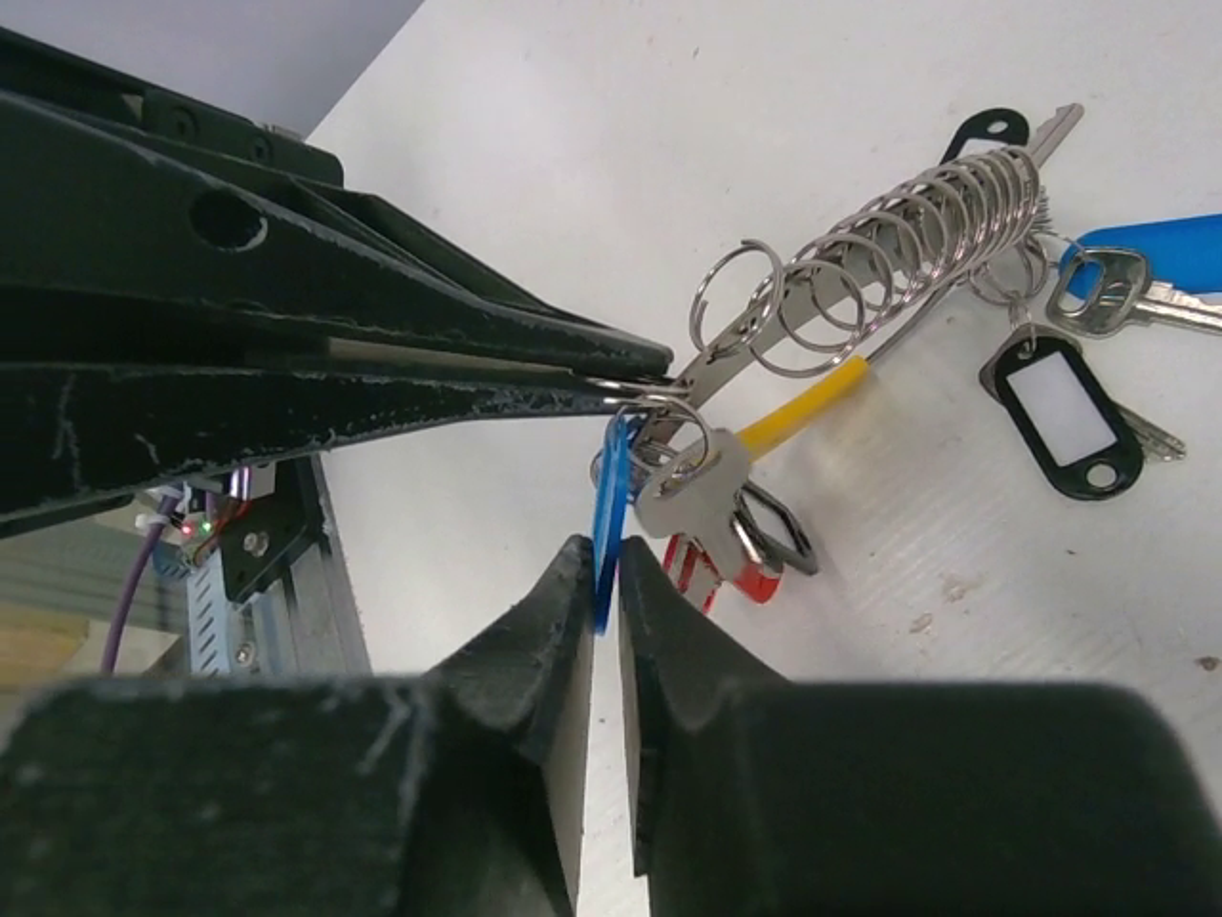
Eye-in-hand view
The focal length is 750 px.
Given that the big blue tag won't move, must the black-tagged key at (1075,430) go left or right to reach it? Left
Does moving the black-tagged key to where the big blue tag is mean moving it farther from the camera or closer to the camera? Closer
